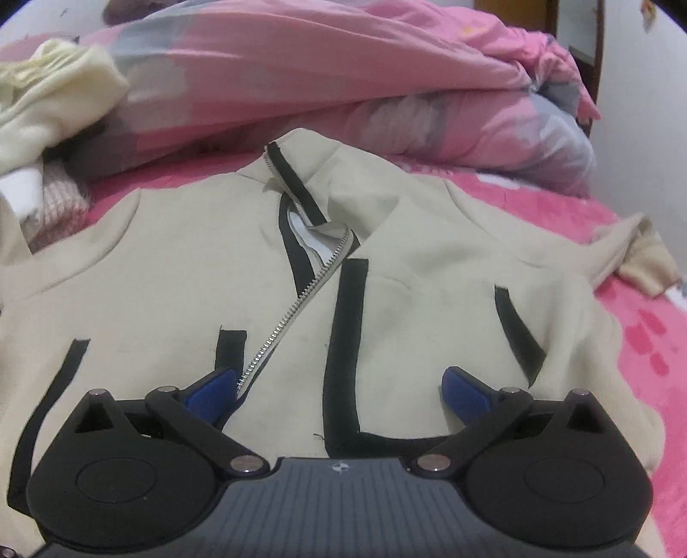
How far back from the lens is pixel (418, 377)?
0.142 metres.
Less than 0.08 metres between the lens and pixel (198, 315)? Reply YES or NO.
NO.
Which one is farther, camera-wise: the pink quilt @ (343, 77) or the jacket @ (429, 266)?
The pink quilt.
checking depth order, pixel (388, 156) or pixel (199, 234) nearer the camera?
Pixel (199, 234).
